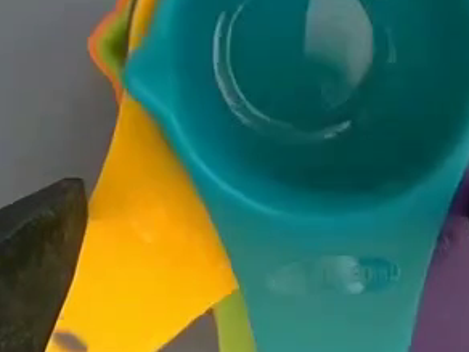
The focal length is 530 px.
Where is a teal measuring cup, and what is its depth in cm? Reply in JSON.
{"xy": [314, 69], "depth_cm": 11.0}
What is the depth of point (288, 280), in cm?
9.6
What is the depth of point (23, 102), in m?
0.159
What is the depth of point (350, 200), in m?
0.096
